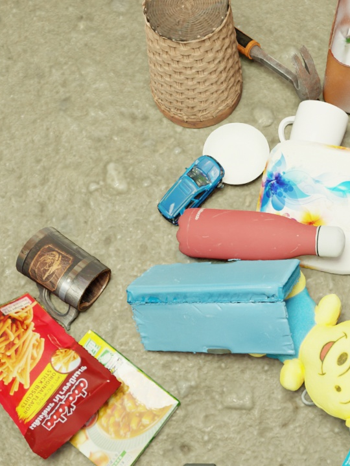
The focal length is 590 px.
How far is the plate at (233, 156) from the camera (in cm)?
93.7
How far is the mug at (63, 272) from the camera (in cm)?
86.2
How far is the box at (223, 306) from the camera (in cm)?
82.5
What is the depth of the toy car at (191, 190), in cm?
89.8
